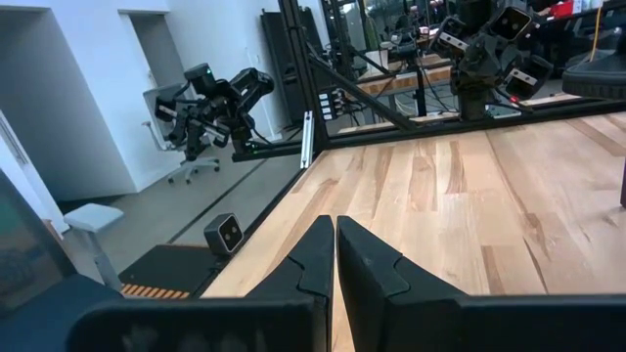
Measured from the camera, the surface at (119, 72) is 3.75 m away.
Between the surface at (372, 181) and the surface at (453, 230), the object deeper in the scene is the surface at (372, 181).
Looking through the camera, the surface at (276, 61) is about 4.67 m away.
